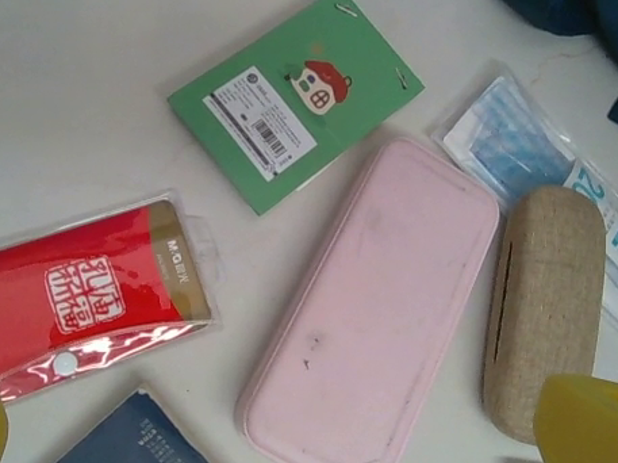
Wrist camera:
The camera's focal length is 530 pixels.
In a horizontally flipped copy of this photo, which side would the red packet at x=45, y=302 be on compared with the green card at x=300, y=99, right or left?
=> Right
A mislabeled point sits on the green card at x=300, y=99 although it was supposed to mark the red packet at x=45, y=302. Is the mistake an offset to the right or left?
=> Right
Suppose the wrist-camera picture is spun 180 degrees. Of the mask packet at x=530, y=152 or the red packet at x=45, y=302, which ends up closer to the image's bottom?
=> The mask packet
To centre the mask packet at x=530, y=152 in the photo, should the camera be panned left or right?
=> Right
